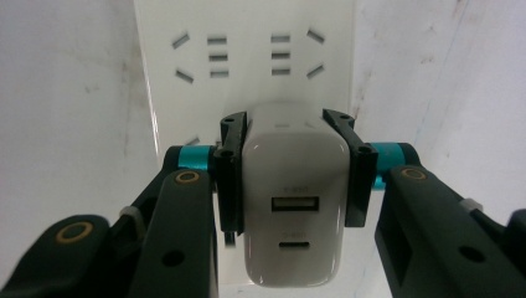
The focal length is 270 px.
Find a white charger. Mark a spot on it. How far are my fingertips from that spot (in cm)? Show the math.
Where the fingertips would meet: pixel (283, 164), depth: about 11.2 cm
White charger: pixel (294, 155), depth: about 8.1 cm
Forward = object depth - fingertip depth = 8.1 - 11.2 = -3.1 cm
Right of the fingertips: about 0.1 cm
Down from the fingertips: about -0.4 cm
Straight-line distance = sqrt(forward^2 + right^2 + down^2) = sqrt((-3.1)^2 + 0.1^2 + (-0.4)^2) = 3.1 cm
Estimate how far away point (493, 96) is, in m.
0.147
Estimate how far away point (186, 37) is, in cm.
10.6
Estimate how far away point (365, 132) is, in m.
0.150
